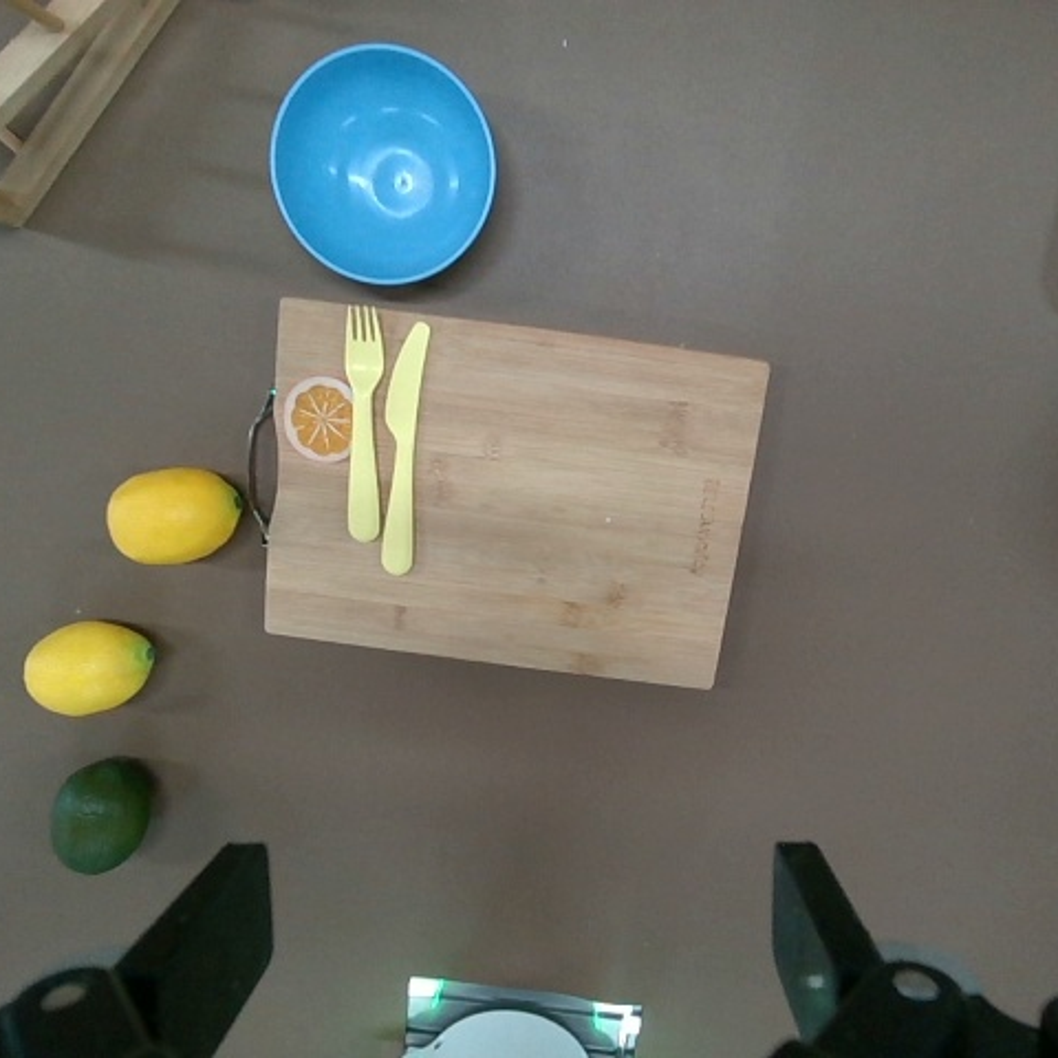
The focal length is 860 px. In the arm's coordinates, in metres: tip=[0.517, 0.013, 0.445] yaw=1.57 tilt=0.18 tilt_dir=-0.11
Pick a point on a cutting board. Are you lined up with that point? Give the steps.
Cutting board: at (583, 463)
Spot straight below the gripper: (575, 459)
Error right in the image: about 0.005 m
Error up in the image: about -0.003 m
Image right, in the arm's axes = (cos(yaw), sin(yaw)) = (cos(1.57), sin(1.57)) = (0.001, 1.000)
Image up, in the arm's axes = (-sin(yaw), cos(yaw)) = (-1.000, 0.001)
Move = error right * image right + error up * image up = 0.005 * (0.001, 1.000) + (-0.003) * (-1.000, 0.001) = (0.003, 0.005) m
Target = tip + move = (0.517, 0.013) + (0.003, 0.005) = (0.520, 0.018) m
Distance to move = sqrt(0.003^2 + 0.005^2) = 0.006 m
Lined up (within 0.02 m)? 0.006 < 0.02, so yes
